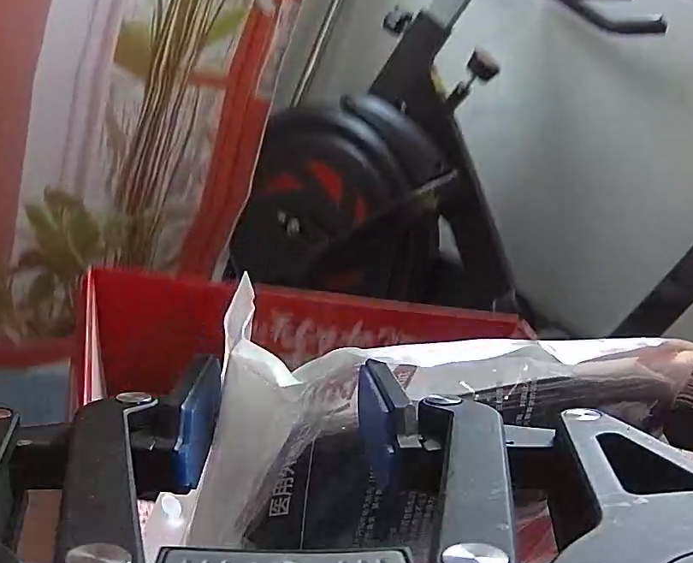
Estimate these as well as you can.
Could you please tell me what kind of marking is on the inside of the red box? White script-style lettering
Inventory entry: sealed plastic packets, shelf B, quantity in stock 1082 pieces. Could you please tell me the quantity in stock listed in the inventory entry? The inventory entry lists 1082 pieces in stock.
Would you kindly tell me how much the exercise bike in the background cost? I'm sorry, but I can't tell the exercise bike's price from a photo.
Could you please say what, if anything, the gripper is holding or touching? A plastic packet is between the gripper's two padded fingers, though it isn't clear whether they are gripping it firmly.
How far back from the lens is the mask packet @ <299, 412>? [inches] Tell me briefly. Depth: 6.2 inches.
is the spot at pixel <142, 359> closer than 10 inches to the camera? No
